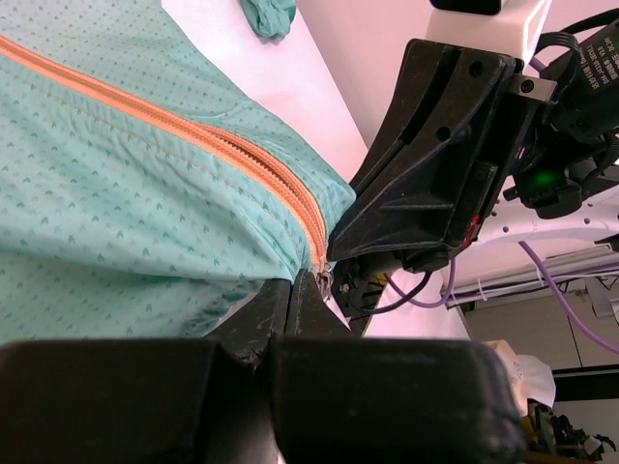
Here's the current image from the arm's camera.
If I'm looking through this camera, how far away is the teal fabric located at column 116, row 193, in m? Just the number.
0.145
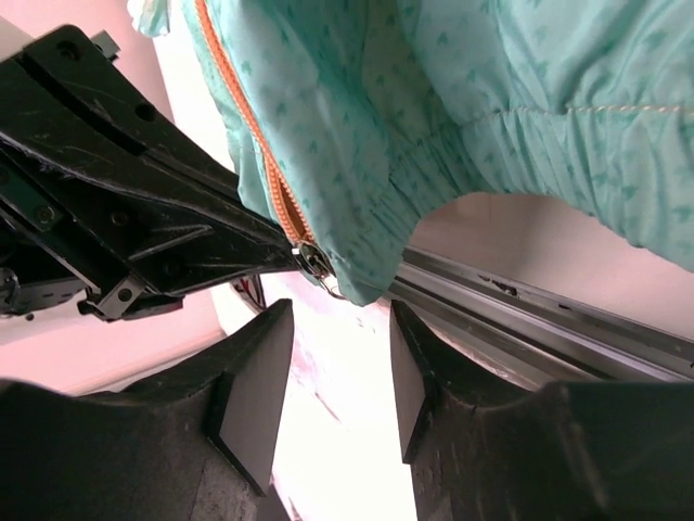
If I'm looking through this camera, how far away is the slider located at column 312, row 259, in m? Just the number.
0.129
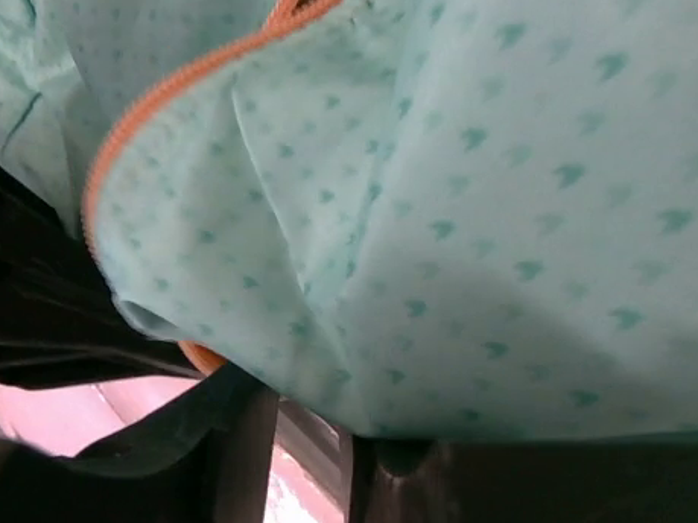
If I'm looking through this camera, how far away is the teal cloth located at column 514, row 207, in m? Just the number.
0.068
